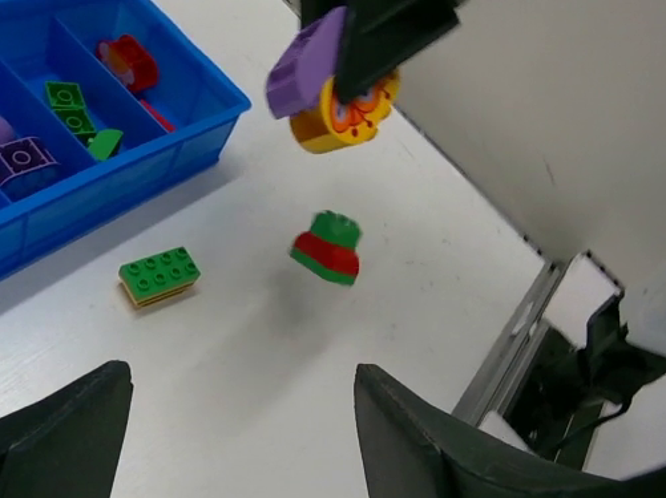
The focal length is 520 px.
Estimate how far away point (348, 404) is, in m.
0.500
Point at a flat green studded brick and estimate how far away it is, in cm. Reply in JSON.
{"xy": [160, 275], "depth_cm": 44.4}
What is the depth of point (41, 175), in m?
0.432
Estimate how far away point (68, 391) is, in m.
0.116
